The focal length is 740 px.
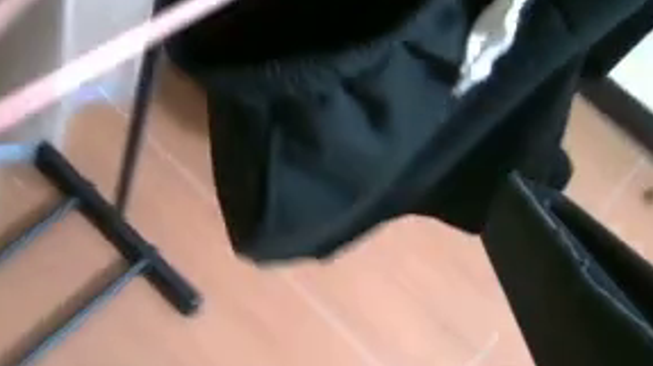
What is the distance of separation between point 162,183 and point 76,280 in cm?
25.6

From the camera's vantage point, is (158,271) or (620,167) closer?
(158,271)

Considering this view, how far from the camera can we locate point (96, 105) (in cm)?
140.9

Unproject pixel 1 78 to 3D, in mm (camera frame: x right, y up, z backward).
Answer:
(-498, 165, -1086)

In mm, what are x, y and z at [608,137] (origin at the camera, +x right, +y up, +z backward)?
(592, 94, -1782)

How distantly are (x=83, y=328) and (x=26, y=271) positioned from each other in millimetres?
141

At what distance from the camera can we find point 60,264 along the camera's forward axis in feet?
3.99

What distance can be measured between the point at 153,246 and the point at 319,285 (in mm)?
312

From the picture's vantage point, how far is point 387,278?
142.3 centimetres

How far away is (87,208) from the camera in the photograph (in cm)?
127.0

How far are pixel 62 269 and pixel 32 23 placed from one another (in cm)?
43.2

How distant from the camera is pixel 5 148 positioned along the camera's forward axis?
4.120 feet

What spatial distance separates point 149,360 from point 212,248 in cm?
24.1

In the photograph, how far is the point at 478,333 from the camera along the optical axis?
4.692ft

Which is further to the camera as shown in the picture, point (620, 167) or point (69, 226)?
point (620, 167)

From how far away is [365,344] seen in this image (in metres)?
1.34

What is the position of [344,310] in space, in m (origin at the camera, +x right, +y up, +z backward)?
(0.028, -0.229, -1.361)

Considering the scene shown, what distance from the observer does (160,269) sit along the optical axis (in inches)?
49.05

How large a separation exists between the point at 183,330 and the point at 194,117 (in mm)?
443

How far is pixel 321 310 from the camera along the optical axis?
4.415 feet
